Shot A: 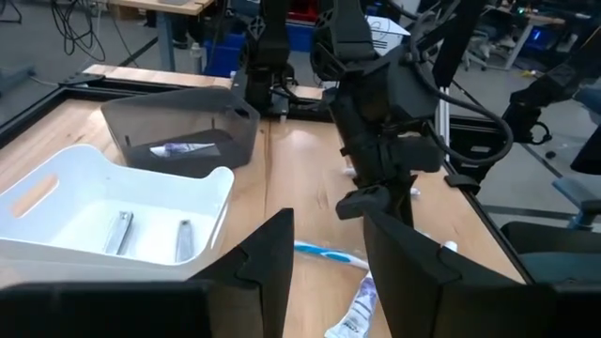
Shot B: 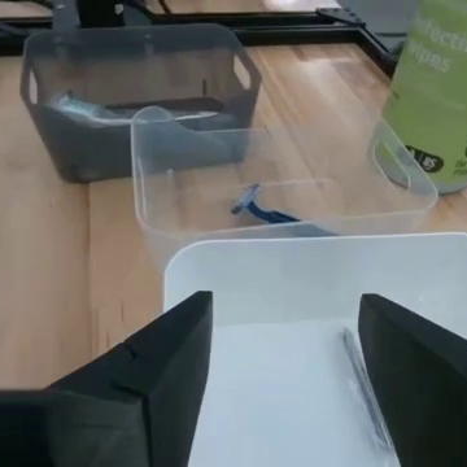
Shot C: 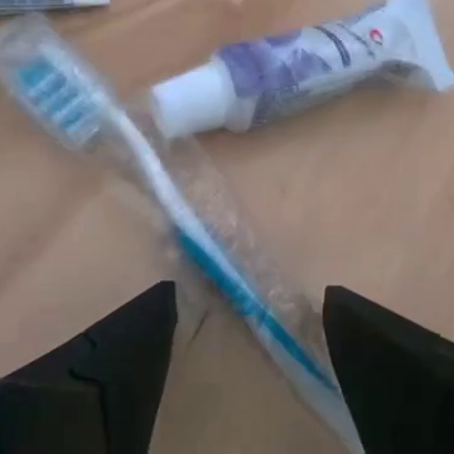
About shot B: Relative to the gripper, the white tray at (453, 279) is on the right.
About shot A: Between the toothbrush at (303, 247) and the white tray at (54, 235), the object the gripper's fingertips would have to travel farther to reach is the white tray.
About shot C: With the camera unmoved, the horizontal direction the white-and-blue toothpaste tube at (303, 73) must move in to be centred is left.
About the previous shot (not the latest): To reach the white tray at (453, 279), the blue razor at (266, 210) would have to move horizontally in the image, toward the right.
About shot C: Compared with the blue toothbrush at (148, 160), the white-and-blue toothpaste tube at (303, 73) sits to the right in the photo.
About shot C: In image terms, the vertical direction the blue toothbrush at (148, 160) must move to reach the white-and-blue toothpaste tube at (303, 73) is up.
